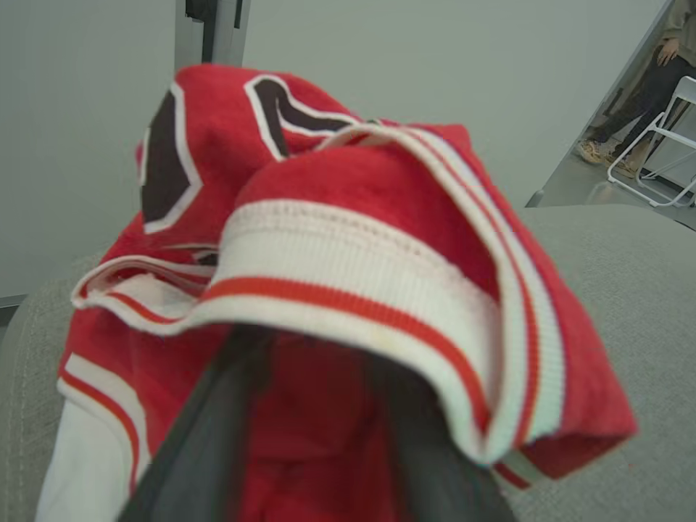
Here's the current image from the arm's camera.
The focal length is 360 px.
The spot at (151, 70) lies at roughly 39.5 centimetres from the camera.
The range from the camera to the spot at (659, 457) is 20.6 centimetres.
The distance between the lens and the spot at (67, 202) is 42.5 centimetres.
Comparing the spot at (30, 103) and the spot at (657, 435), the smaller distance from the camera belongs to the spot at (657, 435).
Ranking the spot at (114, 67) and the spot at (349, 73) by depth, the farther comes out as the spot at (349, 73).
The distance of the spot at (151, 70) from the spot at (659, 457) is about 55.8 centimetres.
